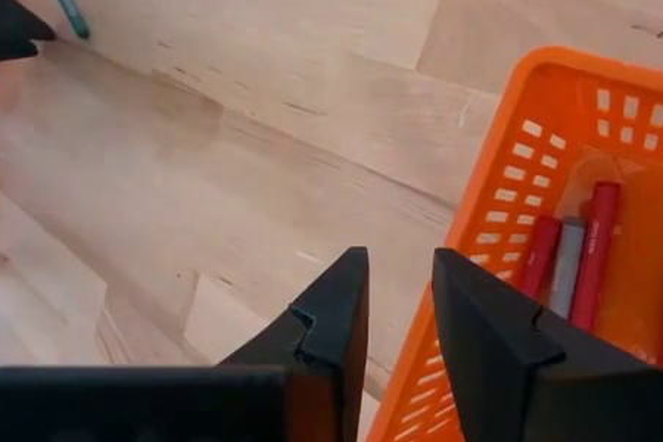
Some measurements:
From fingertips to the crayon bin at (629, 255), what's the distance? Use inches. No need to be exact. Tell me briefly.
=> 4 in, roughly.
